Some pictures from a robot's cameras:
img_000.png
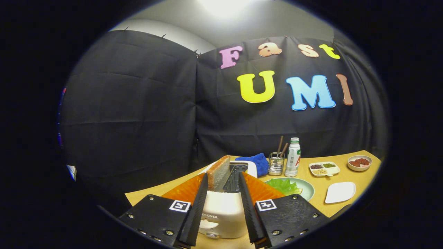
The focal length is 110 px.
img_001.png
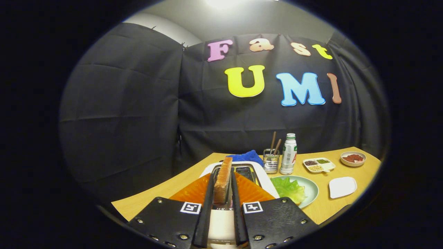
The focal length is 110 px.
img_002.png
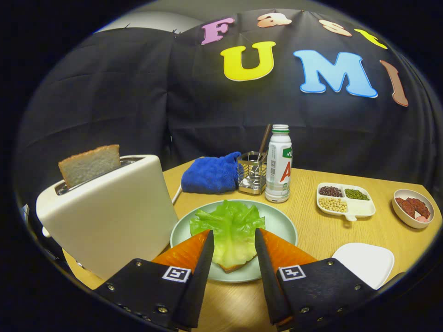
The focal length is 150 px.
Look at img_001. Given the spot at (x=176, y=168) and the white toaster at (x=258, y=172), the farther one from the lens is the spot at (x=176, y=168).
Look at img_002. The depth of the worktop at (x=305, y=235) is 21.1 cm.
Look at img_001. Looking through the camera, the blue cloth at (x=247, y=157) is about 51.4 cm away.
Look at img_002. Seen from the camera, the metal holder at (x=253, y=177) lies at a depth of 40.5 cm.
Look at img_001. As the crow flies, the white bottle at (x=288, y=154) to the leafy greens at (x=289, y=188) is 17.3 cm.
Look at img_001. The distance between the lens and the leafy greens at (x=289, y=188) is 26.6 cm.
